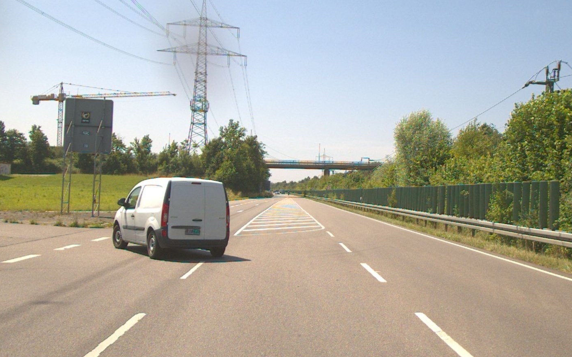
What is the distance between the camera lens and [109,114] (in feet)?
107

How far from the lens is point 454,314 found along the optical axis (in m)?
8.34

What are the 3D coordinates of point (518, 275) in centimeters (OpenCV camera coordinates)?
(456, 181, 1269)

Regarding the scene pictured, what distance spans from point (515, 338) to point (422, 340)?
3.44 ft

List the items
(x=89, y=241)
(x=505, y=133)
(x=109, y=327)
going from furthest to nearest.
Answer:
(x=505, y=133) → (x=89, y=241) → (x=109, y=327)

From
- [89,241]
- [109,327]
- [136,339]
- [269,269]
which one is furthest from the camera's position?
[89,241]

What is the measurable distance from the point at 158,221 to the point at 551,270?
8.47 meters

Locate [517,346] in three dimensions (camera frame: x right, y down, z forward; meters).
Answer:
(2.37, 1.63, 6.60)

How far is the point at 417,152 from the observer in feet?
152

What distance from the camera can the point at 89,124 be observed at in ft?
107

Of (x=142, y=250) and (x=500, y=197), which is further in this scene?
(x=500, y=197)

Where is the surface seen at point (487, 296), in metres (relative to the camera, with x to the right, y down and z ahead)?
(3.03, 1.71, 9.78)

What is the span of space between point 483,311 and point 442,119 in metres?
42.0

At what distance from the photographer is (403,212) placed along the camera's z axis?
35.8 metres

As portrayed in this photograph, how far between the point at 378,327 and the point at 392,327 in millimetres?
165

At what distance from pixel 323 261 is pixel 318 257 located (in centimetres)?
107

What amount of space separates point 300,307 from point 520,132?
61.9ft

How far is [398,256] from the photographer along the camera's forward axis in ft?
53.3

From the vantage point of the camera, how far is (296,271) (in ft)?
42.2

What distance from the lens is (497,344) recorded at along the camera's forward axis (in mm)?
6645

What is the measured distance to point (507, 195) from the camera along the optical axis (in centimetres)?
2015

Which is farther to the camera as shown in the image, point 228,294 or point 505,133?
point 505,133

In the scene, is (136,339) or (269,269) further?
(269,269)
